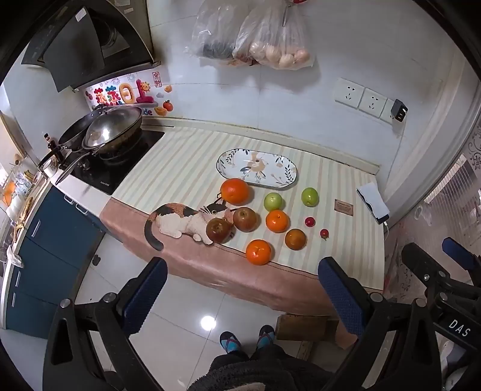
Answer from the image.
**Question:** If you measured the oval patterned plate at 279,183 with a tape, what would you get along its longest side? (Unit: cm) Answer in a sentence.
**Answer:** Based on the photo, the length of the oval patterned plate at 279,183 is estimated at 28.1 cm.

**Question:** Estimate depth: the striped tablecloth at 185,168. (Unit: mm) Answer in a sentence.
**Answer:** The distance between the lens and the striped tablecloth at 185,168 is 649 mm.

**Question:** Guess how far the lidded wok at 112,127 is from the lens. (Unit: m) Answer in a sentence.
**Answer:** The distance between the lens and the lidded wok at 112,127 is 0.560 m.

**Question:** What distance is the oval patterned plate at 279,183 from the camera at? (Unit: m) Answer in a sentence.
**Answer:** Seen from the camera, the oval patterned plate at 279,183 lies at a depth of 0.597 m.

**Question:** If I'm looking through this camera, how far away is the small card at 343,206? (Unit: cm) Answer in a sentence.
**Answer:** Looking through the camera, the small card at 343,206 is about 55.6 cm away.

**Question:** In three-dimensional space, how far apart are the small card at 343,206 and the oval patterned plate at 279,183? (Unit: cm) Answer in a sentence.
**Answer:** The distance of the small card at 343,206 from the oval patterned plate at 279,183 is about 23.4 cm.

